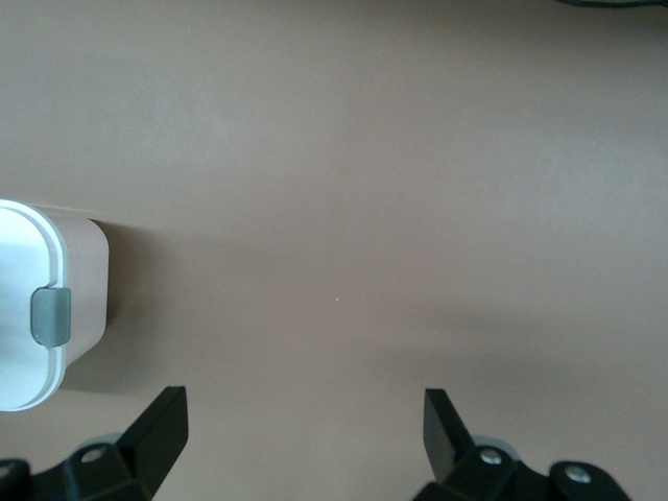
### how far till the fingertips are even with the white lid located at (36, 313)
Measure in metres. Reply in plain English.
For the fingertips to be even with the white lid located at (36, 313), the arm must advance 0.26 m.

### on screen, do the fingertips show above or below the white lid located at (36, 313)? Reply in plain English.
In the shot, the fingertips are below the white lid located at (36, 313).

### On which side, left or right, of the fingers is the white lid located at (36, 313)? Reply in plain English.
To center on the white lid located at (36, 313), the arm must translate left.

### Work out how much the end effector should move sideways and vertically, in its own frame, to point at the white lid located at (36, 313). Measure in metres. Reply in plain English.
The sideways and vertical offset from the gripper's axis to the white lid located at (36, 313) is 0.31 m to the left and 0.04 m down.

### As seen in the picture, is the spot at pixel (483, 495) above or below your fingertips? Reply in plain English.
In the picture, the spot at pixel (483, 495) is below the fingertips.

